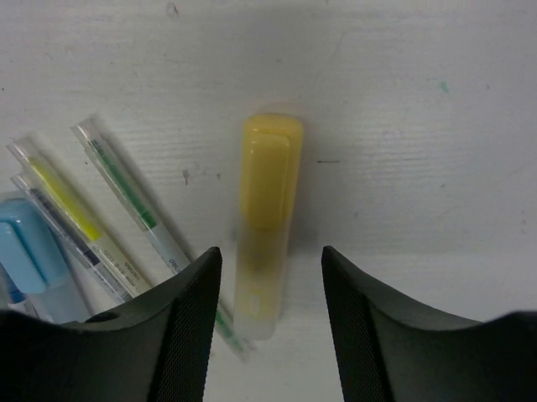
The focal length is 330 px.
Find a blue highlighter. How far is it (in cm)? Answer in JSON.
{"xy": [32, 260], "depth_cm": 15.6}
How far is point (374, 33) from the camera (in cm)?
11.8
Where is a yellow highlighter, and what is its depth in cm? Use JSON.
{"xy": [273, 136], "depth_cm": 12.6}
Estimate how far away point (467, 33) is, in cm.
11.7
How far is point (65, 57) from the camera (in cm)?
12.6
